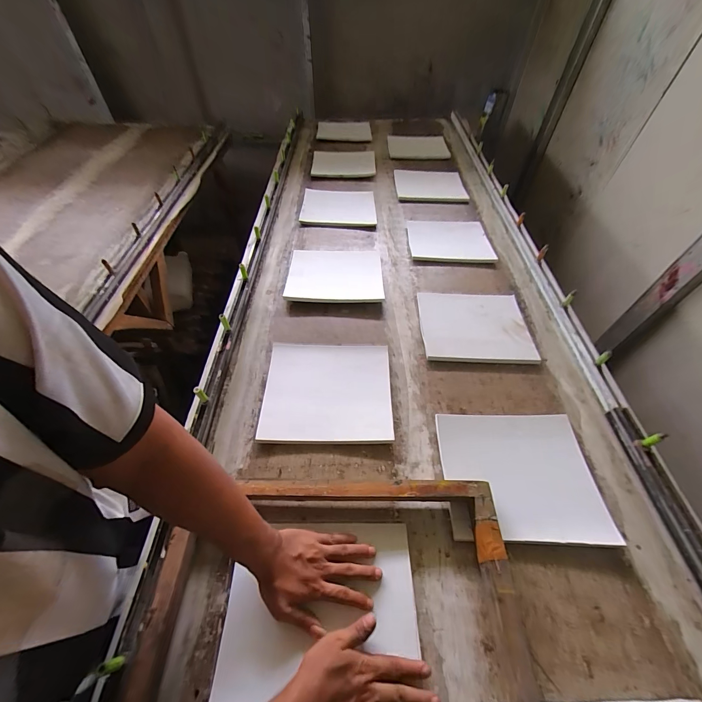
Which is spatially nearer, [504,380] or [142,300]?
[504,380]

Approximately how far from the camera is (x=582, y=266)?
48.20 inches

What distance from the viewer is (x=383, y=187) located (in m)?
1.137

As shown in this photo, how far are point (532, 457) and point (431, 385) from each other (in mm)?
229

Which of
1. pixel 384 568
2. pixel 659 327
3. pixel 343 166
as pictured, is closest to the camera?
pixel 384 568

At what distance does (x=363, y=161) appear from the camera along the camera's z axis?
1.213m

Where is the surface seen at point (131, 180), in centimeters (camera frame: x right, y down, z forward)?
(-79.9, -62.2, 113.7)

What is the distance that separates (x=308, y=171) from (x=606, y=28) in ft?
3.494

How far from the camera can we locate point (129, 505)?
0.537 meters

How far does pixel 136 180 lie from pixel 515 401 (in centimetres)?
142.7

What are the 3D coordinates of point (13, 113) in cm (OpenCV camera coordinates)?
(-140.3, -98.6, 129.5)

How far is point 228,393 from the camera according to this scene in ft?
2.170

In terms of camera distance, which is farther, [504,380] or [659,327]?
[659,327]

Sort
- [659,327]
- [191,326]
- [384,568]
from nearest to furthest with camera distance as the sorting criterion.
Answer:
[384,568] → [659,327] → [191,326]

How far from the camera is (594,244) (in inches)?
45.17

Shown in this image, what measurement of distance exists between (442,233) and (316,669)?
104.2 centimetres

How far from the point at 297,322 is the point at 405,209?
1.999 ft

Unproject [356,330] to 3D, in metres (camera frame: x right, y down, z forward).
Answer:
(0.013, -0.051, 0.781)

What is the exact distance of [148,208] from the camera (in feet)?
3.395

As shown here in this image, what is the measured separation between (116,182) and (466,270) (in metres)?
1.255

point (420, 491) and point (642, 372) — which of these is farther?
point (642, 372)

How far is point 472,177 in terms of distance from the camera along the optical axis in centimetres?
116.6

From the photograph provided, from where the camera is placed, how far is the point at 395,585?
0.482m
